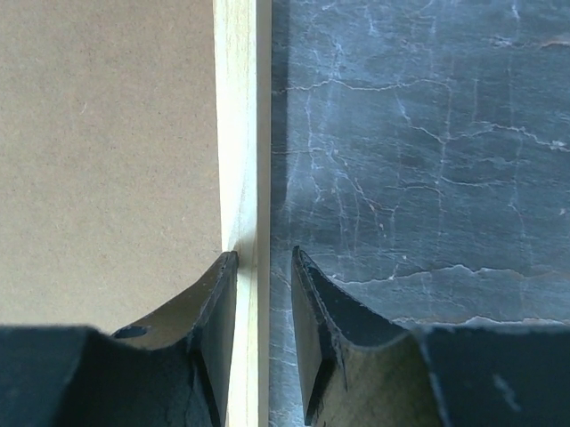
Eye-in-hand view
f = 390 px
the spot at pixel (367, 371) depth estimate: 4.7 centimeters.
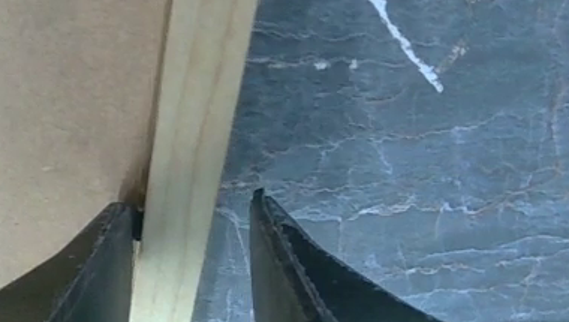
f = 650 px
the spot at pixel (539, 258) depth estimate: 18.0 centimeters.
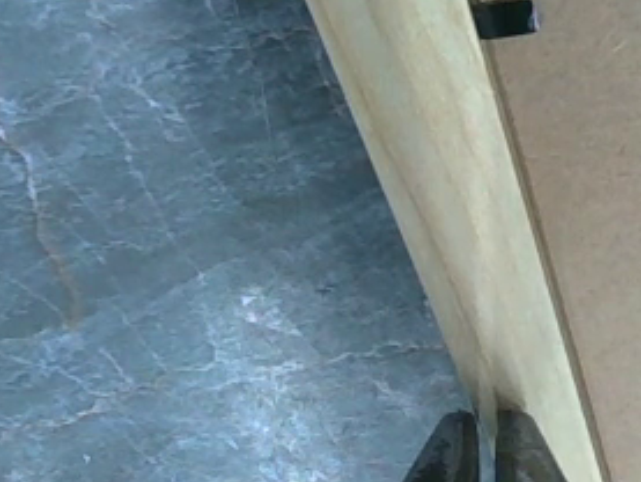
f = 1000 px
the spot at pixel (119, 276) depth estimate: 14.2 centimeters.
